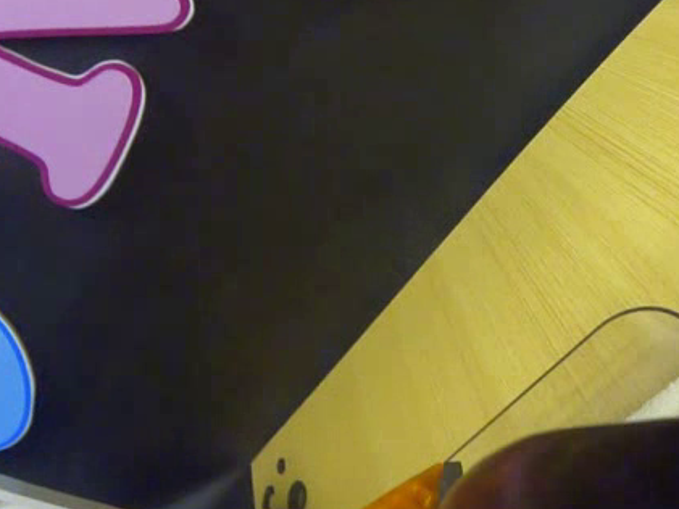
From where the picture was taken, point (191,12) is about 302 millimeters away.
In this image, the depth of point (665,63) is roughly 368 millimeters.
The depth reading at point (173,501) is 669 millimeters.
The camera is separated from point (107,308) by 437 millimeters.
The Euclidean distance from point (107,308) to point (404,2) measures 381 millimeters.
